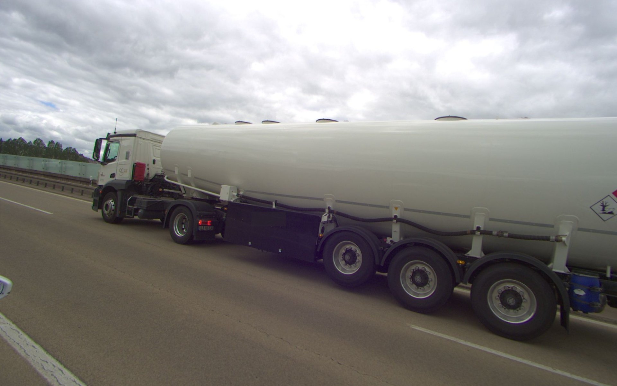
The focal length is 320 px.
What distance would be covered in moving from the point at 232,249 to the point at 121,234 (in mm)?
3091

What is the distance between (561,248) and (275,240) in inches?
192

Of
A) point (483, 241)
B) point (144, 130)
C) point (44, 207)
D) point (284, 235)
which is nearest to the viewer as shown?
point (483, 241)

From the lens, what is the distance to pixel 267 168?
714 centimetres

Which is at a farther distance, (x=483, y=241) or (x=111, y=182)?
(x=111, y=182)

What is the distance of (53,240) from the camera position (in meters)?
6.74

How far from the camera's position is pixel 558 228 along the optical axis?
4507mm

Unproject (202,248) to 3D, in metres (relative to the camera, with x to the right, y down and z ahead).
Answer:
(-2.81, 1.17, 8.34)

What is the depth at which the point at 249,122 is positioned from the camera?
339 inches

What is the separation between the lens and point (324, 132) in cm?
665

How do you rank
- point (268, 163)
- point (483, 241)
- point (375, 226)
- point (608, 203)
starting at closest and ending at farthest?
1. point (608, 203)
2. point (483, 241)
3. point (375, 226)
4. point (268, 163)

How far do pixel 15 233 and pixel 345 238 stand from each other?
7268 millimetres

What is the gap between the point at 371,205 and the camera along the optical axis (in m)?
5.87

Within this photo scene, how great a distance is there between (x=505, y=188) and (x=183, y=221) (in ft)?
23.7

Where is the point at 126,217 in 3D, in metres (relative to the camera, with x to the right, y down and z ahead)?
(-5.62, 0.46, 9.73)

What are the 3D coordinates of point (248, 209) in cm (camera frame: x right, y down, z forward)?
(-139, 17, 715)

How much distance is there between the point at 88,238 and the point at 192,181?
9.16ft

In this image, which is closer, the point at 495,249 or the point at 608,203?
the point at 608,203

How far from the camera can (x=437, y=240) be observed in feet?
18.6

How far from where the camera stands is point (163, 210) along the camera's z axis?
9419 millimetres

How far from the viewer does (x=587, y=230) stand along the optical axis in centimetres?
438

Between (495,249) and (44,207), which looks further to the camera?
(44,207)

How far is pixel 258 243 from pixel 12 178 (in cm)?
2992
